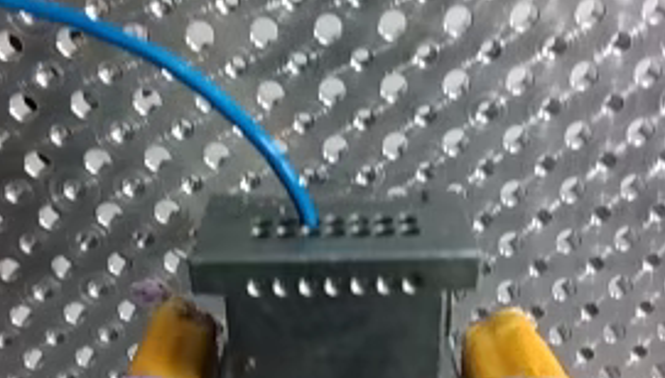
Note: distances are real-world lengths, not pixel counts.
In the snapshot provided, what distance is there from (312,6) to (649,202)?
0.13 metres

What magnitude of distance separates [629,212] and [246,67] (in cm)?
13.9

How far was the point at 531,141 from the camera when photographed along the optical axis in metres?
0.24

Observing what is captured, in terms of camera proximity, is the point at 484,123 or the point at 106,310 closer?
the point at 484,123

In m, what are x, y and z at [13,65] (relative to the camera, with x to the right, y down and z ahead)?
(-0.101, -0.039, 0.236)

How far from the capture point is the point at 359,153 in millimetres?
247

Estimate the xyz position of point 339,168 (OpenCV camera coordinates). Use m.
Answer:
(0.002, -0.007, 0.249)

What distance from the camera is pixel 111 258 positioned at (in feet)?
0.86

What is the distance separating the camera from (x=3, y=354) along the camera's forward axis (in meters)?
0.28

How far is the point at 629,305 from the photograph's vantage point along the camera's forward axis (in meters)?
0.27

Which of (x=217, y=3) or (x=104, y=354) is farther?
(x=104, y=354)

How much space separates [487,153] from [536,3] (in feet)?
0.16

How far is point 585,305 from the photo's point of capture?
10.68 inches

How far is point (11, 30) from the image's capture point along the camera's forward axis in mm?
231

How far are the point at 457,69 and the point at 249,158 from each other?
0.243ft

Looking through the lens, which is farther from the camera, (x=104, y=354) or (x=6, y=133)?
(x=104, y=354)

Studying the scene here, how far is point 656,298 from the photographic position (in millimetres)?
270
